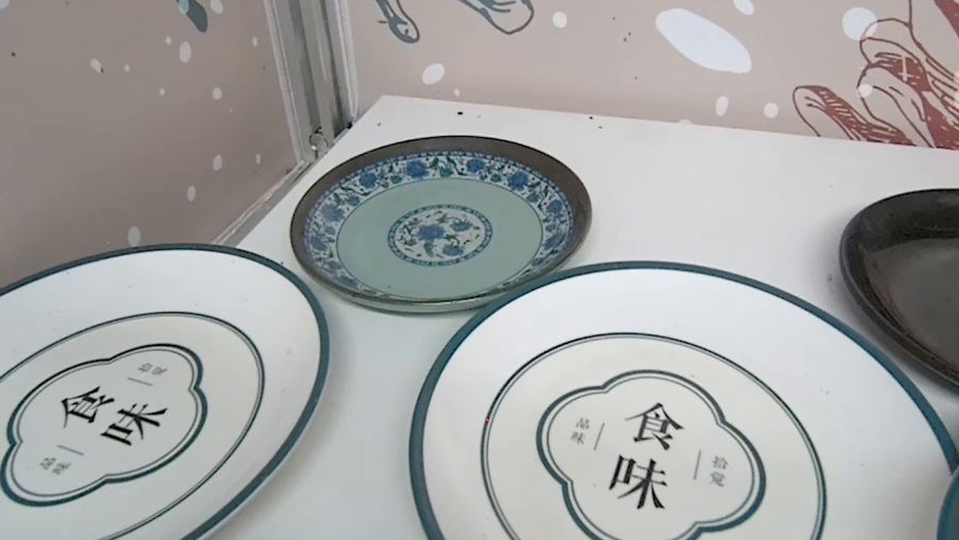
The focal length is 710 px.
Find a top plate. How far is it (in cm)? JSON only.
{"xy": [439, 222], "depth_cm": 38.0}
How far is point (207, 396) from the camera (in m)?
0.282
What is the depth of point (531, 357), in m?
0.299
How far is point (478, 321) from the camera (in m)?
0.296
